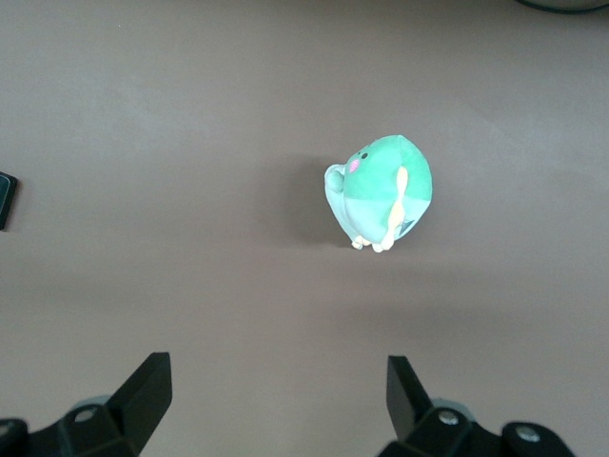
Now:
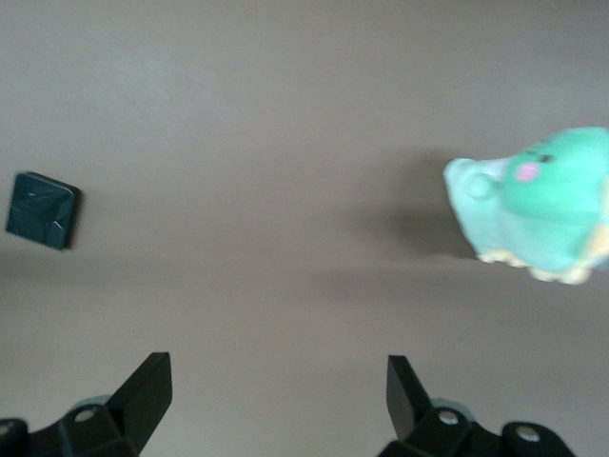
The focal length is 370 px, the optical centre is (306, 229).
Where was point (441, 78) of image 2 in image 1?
[319, 101]
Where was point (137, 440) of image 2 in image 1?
on the gripper
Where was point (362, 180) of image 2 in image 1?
[257, 179]
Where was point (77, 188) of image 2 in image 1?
[15, 177]
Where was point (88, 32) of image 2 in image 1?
[32, 51]
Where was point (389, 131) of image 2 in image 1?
[279, 141]
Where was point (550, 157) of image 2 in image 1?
[367, 155]
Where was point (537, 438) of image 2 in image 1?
on the gripper
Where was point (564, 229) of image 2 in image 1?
[375, 206]
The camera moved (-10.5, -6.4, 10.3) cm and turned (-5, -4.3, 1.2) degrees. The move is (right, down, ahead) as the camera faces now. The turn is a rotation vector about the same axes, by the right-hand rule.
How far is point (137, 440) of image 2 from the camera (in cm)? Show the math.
Match in image 1: it moves with the camera, so can't triangulate
Depth ≈ 12.0 cm
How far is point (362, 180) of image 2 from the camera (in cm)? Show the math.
Match in image 1: (257, 179)
Lens distortion: small
Corrected for the turn = (257, 179) rotated by (5, 4.3, -1.2) degrees = (283, 147)
Parallax in x = 283 − 362 = -79 px
Pixels from centre = 283 − 306 = -23 px
Depth = (focal length × move right − pixels from centre × move ahead) / parallax = (370 × (-10.5) − (-23) × 10.3) / (-79) = (-3885 − (-236.9)) / (-79) = -3648.1 / (-79) = 46.2 cm
